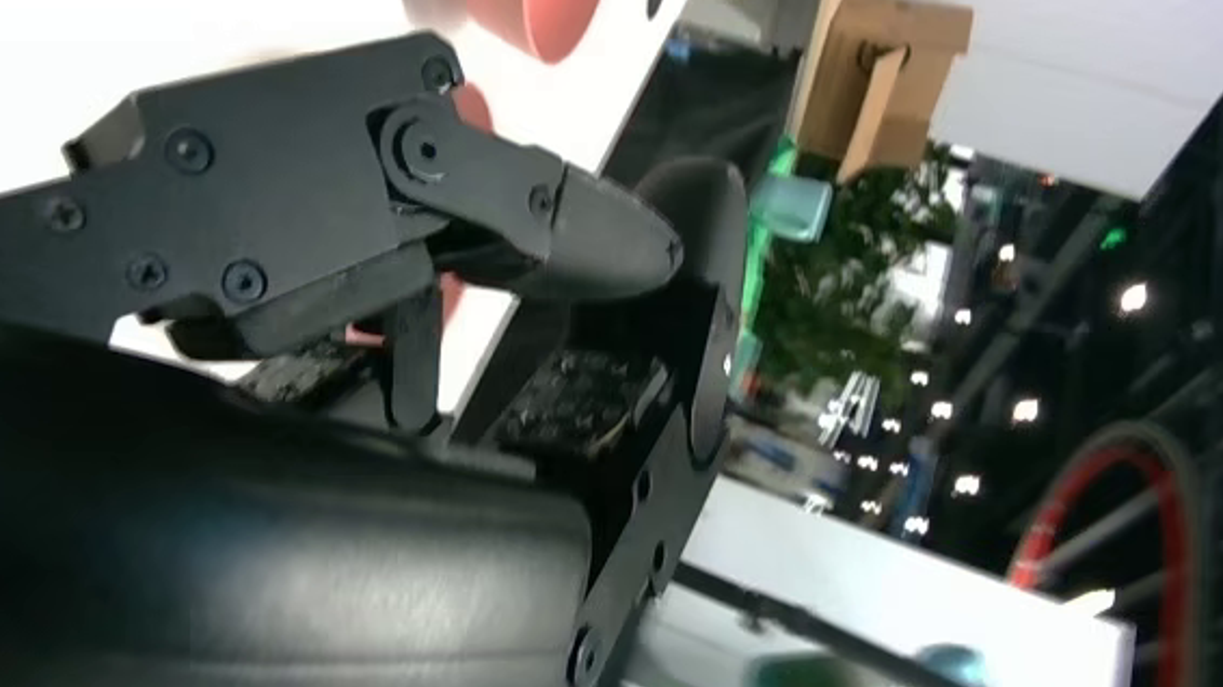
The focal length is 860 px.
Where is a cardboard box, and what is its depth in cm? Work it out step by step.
Position in the image: (891, 50)
Edge pixels: (852, 175), (909, 3)
Span in the image = sqrt((909 - 852)**2 + (175 - 3)**2) = 181 px
Real span ~ 37.7 cm
Distance = focal length * real span / span in the image = 860 * 37.7 / 181 = 179.1 cm
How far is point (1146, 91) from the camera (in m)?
1.977
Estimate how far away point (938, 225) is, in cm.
344.9
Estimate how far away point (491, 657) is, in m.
0.079
